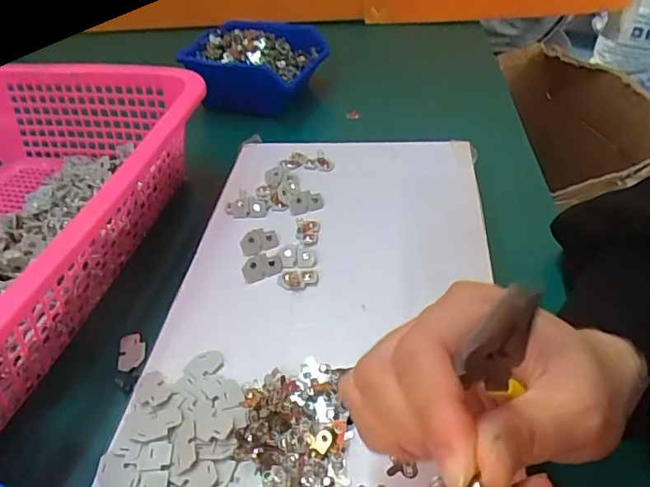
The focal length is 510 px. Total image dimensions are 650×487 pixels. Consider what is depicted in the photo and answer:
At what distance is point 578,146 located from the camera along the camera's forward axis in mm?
1011

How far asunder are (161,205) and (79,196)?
0.060m

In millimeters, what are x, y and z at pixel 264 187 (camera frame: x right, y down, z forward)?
(-50, -46, 415)

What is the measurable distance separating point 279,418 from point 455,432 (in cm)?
13.0

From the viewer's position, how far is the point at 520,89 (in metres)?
1.043

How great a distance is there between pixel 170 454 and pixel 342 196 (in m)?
0.223

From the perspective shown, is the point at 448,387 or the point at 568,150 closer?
the point at 448,387

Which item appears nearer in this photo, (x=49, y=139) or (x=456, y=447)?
(x=456, y=447)

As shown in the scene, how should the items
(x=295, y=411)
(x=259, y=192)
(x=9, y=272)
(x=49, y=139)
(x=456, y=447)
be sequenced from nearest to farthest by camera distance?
(x=456, y=447) < (x=295, y=411) < (x=9, y=272) < (x=259, y=192) < (x=49, y=139)

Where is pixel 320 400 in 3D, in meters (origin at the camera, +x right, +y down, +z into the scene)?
(-0.002, 0.084, 0.273)

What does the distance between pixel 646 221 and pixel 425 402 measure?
20.0 cm

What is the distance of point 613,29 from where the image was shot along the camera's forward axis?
1.545 m

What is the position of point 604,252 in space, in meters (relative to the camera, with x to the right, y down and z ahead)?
(0.161, 0.005, 0.295)

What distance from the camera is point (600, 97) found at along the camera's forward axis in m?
0.930

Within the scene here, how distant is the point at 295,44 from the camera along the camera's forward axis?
56.6 centimetres

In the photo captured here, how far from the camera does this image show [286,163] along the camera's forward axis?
0.441 meters

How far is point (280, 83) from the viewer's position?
1.709ft

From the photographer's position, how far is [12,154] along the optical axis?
0.504 m

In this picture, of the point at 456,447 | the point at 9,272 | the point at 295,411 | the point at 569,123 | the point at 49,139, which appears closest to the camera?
the point at 456,447

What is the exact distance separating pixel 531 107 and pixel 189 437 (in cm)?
103.4

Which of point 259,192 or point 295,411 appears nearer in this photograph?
point 295,411

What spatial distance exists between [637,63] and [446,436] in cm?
235.5

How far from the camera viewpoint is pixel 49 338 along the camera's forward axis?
0.310 m
